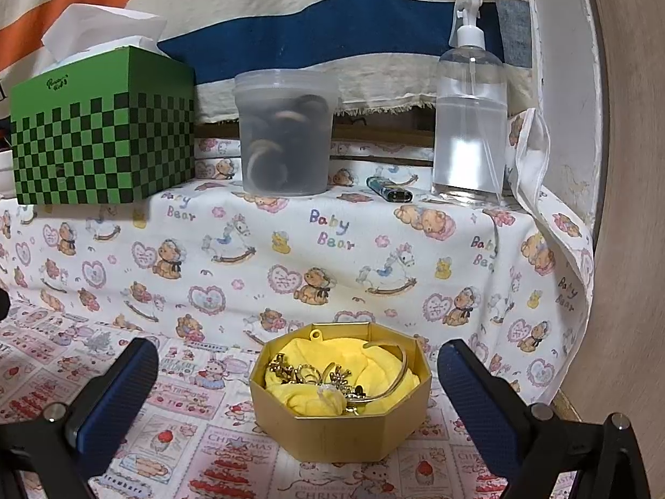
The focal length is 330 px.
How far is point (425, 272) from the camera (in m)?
0.244
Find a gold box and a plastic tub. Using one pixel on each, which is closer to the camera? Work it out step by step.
Gold box: at (312, 439), depth ≈ 16.5 cm
Plastic tub: at (288, 108), depth ≈ 24.4 cm
Comparison: 16.5 < 24.4
Closer: gold box
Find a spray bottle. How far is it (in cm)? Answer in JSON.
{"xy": [470, 142], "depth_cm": 25.8}
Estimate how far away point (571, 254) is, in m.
0.197
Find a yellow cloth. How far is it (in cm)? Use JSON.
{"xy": [375, 369], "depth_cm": 23.9}
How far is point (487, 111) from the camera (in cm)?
24.1
